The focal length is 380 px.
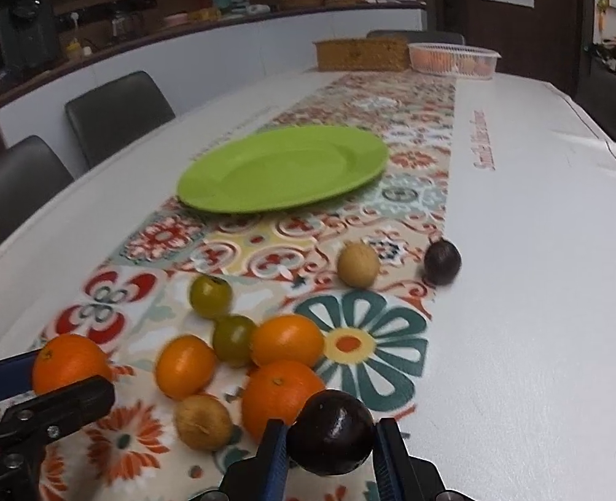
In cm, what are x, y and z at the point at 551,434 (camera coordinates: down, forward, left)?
(8.3, 13.9, -11.9)

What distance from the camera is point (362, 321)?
21.8 centimetres

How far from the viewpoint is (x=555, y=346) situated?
0.596 feet

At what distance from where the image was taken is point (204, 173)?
0.414 meters

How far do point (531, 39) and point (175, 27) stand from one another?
199.6 centimetres

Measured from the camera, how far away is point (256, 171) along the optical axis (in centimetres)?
41.8

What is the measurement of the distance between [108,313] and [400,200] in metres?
0.262

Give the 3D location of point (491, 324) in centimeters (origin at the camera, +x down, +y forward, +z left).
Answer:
(4.1, 20.2, -10.8)

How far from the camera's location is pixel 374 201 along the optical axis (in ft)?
1.103

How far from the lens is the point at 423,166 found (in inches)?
15.41

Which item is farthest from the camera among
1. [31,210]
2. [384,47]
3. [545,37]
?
[545,37]

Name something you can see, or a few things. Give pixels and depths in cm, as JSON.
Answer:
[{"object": "dark fruit", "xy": [330, 433], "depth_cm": 10.5}]

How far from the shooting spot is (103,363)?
0.150m

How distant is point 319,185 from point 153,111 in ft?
3.587

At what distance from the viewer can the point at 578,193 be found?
0.330 metres

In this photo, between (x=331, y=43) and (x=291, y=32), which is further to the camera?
(x=291, y=32)

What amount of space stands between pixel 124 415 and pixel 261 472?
144mm

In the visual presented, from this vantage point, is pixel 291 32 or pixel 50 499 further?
pixel 291 32
